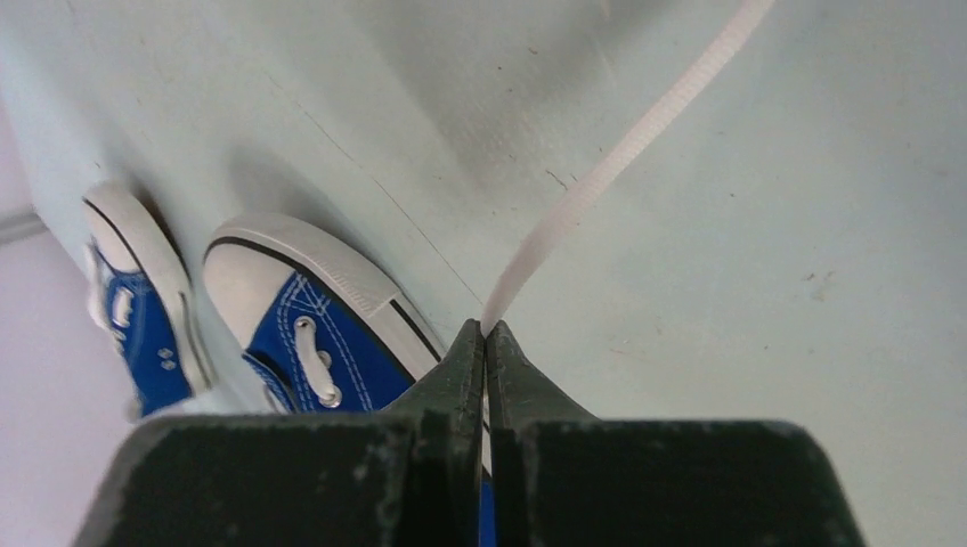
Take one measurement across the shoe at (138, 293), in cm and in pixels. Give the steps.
True size ≈ 8.1 cm
Endpoints: (90, 313), (186, 275)
Size in the image = √((186 − 90)² + (313 − 275)²) = 103 px
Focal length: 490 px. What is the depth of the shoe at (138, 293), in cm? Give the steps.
Depth = focal length × true size / size in the image = 490 × 8.1 / 103 = 38.5 cm
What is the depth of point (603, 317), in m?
0.168
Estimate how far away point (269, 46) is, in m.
0.211
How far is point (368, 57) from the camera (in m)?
0.179
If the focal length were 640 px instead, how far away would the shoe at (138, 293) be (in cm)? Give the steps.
Depth = focal length × true size / size in the image = 640 × 8.1 / 103 = 50.3 cm
